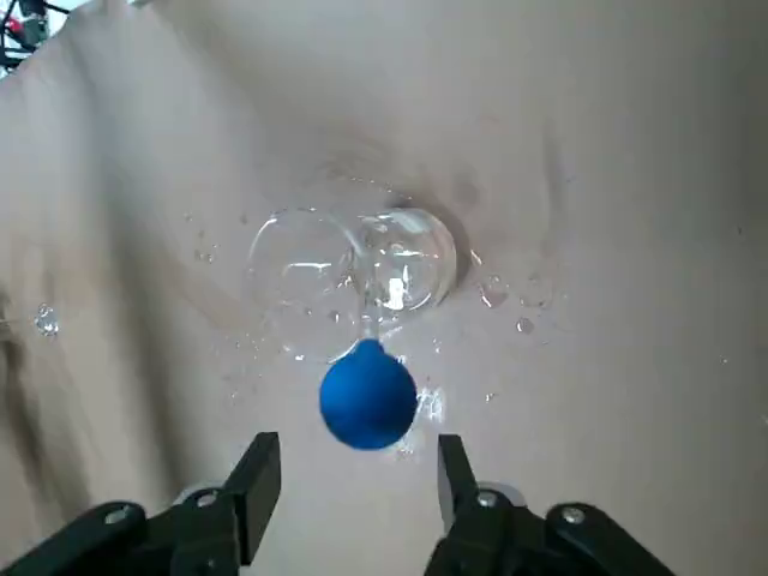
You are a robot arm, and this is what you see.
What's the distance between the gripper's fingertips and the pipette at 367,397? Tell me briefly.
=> Something like 2.0 cm.
